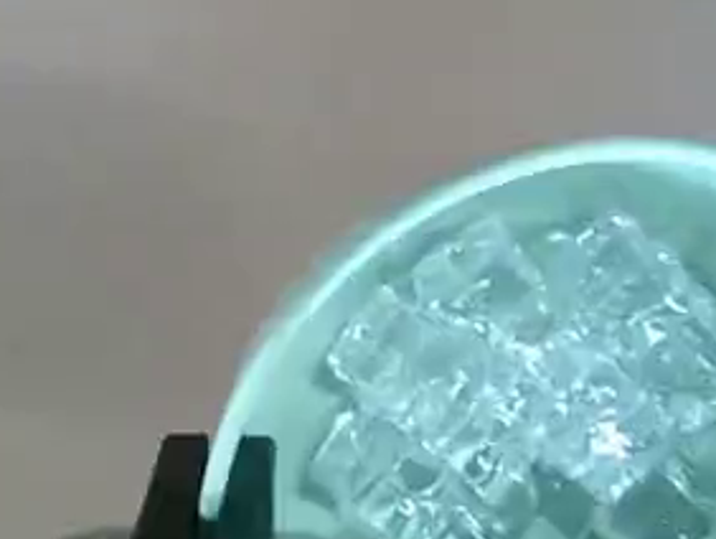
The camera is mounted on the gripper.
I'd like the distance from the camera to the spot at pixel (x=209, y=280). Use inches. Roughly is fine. ~14 in.
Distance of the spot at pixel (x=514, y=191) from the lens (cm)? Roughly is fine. ~16 cm.
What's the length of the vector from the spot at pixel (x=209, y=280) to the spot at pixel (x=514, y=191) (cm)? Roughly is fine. ~23 cm.
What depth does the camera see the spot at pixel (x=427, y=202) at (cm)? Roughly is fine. ~14 cm.
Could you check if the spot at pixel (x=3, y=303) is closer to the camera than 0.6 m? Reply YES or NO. YES.
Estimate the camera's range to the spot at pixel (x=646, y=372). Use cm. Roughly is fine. ~18 cm.
